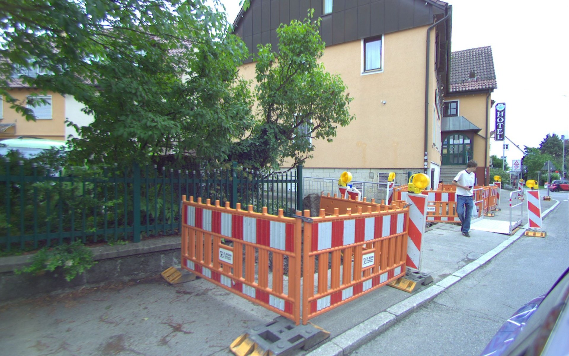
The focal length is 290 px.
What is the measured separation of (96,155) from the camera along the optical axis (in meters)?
5.16

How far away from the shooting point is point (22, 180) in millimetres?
3255

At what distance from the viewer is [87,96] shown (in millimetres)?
3429

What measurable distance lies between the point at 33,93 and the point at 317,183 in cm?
1003

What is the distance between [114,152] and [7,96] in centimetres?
219

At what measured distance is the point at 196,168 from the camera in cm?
492

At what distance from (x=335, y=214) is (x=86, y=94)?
428 cm

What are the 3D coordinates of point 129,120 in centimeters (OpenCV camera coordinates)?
(-185, -64, 360)

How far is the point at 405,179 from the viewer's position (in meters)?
11.3

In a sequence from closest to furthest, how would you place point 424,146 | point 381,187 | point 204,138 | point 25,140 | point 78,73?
point 78,73, point 204,138, point 25,140, point 424,146, point 381,187

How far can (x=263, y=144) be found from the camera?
569 centimetres

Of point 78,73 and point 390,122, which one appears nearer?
point 78,73

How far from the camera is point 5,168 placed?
11.6 ft

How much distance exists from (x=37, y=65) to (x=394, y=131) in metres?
10.8

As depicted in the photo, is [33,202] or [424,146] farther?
[424,146]

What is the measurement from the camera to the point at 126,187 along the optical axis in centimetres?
479

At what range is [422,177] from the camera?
10902mm

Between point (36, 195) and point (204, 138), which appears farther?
point (204, 138)

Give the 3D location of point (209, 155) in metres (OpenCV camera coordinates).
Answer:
(-1.03, -0.27, 4.28)

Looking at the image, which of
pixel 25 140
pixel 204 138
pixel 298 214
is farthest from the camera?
pixel 25 140

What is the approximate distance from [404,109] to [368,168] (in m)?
2.50

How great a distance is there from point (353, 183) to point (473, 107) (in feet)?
50.0

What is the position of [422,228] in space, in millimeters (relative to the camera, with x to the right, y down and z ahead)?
(4009, 1457, 8297)
